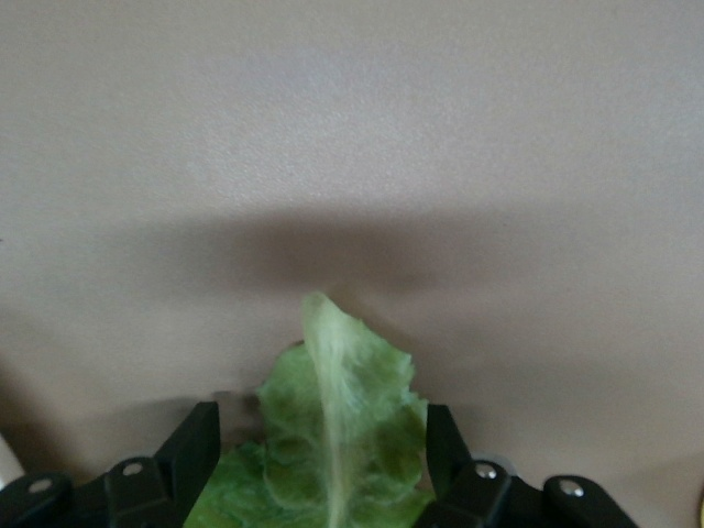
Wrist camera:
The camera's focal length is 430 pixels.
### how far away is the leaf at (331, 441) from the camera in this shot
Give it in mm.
143 millimeters

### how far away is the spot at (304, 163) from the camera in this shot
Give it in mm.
147 millimeters

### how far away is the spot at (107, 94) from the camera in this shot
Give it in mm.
142 millimeters

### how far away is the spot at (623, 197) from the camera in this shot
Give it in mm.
151 millimeters

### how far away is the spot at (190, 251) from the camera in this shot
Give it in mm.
150 millimeters

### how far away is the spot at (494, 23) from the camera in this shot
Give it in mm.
142 millimeters

